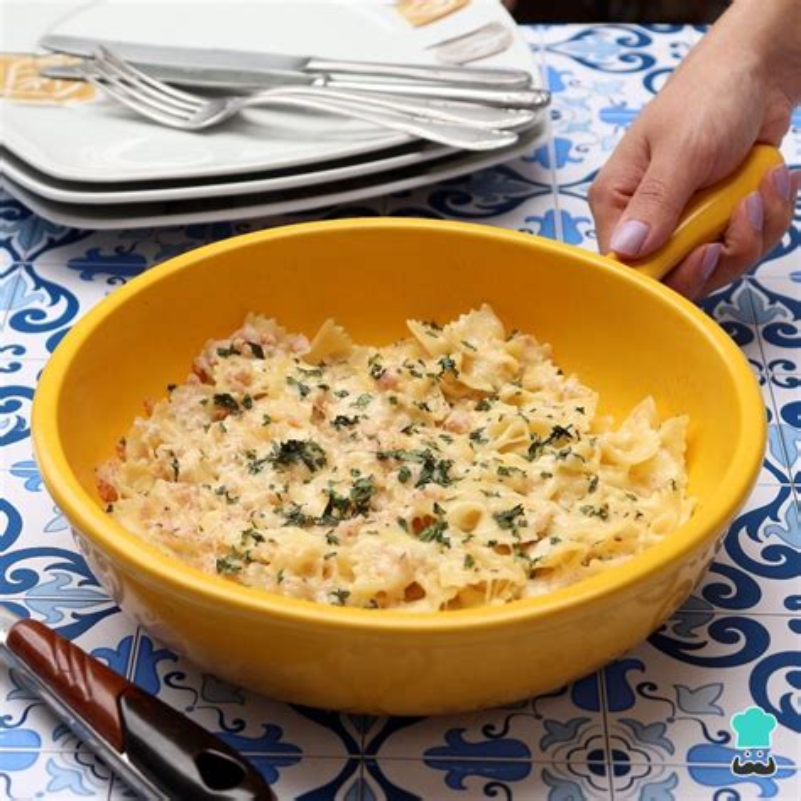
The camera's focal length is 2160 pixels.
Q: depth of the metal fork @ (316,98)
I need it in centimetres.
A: Roughly 93.4 cm.
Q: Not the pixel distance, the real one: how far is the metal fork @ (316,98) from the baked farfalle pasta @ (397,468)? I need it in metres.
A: About 0.254 m, straight-line.
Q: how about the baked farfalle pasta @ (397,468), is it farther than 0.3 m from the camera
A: yes
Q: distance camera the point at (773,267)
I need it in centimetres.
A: The camera is 92.2 cm from the point at (773,267).
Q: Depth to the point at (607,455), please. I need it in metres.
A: Approximately 0.745 m.
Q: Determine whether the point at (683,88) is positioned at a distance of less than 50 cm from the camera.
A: no
